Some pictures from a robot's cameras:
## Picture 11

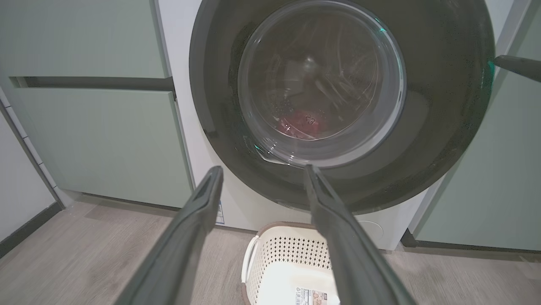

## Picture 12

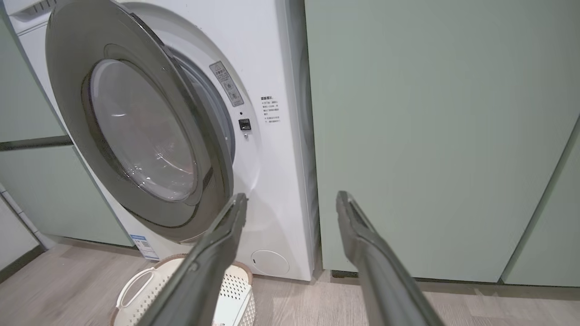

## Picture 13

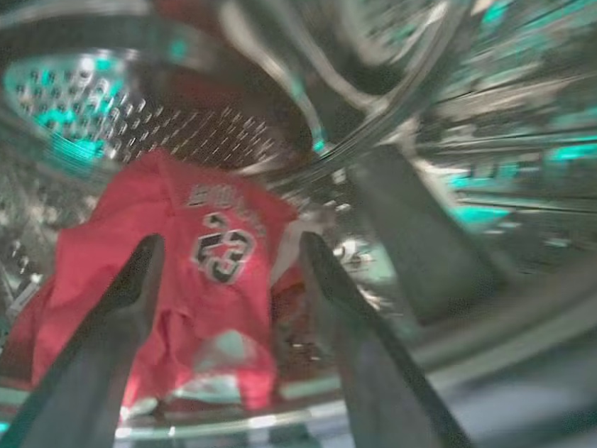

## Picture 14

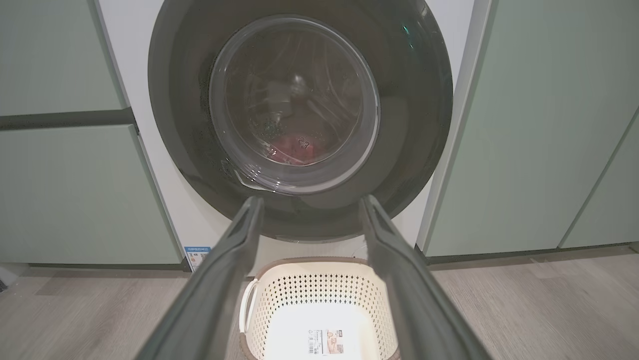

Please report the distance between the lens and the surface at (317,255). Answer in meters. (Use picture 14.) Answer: I'd say 0.634 m.
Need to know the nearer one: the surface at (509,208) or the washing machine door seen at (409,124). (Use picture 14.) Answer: That would be the washing machine door seen at (409,124).
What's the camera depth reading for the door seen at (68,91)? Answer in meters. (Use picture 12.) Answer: Around 0.442 m.
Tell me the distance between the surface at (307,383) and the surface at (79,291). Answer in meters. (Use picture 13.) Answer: The distance is about 0.130 m.
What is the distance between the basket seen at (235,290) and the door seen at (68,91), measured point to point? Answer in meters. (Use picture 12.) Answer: Approximately 0.603 m.
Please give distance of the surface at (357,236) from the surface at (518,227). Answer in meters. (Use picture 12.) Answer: Straight line: 0.551 m.
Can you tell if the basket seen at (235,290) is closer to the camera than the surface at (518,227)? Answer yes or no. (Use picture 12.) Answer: no
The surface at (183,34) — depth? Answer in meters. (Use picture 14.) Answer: Estimated at 0.360 m.
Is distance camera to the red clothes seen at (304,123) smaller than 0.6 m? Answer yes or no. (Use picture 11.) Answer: yes
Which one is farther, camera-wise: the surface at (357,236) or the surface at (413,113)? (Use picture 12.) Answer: Looks like the surface at (413,113).
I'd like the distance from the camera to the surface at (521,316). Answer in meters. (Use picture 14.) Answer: Depth: 0.584 m.
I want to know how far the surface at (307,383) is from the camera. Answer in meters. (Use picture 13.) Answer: The surface at (307,383) sits about 0.184 m away.
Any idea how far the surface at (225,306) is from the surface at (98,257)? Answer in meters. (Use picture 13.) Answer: Just about 0.079 m.
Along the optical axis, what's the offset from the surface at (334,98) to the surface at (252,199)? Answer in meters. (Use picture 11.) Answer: 0.163 m.
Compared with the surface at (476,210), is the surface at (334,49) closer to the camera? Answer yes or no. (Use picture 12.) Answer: yes
